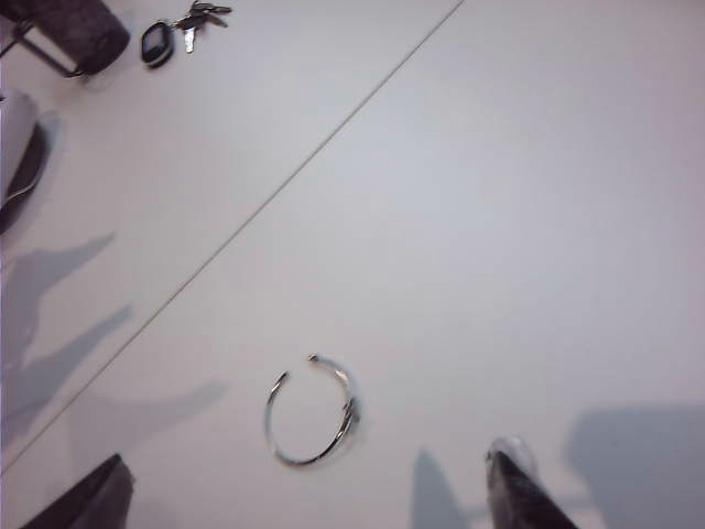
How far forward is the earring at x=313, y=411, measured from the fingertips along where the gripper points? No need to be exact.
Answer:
Close to 5 in.
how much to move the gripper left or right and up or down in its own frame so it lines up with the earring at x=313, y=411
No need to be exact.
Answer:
Go 1 in left and 5 in down.
